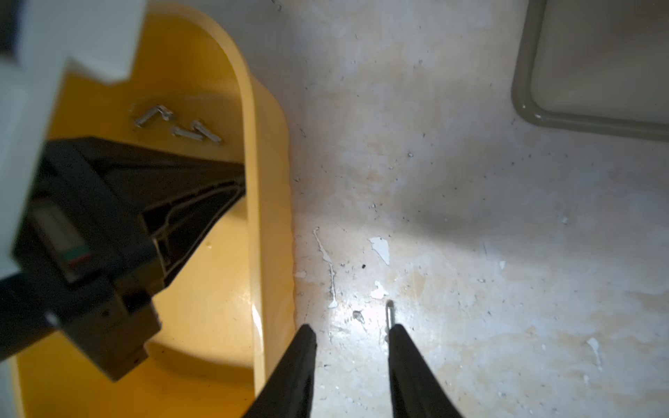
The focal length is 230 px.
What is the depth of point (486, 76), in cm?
14.5
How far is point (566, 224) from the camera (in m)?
0.144
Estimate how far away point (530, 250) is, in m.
0.148
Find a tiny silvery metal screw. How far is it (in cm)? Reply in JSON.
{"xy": [198, 126], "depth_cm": 17.5}
